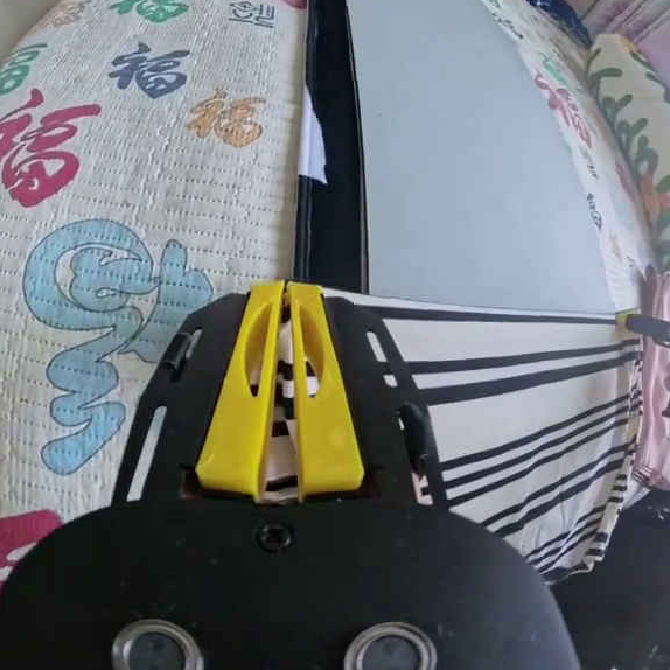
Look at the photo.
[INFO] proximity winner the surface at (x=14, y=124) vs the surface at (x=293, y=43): The surface at (x=14, y=124).
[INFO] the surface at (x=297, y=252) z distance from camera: 274 mm.
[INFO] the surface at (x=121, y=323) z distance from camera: 217 mm.
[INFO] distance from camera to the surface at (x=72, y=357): 196 mm.
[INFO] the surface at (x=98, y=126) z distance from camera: 214 mm.
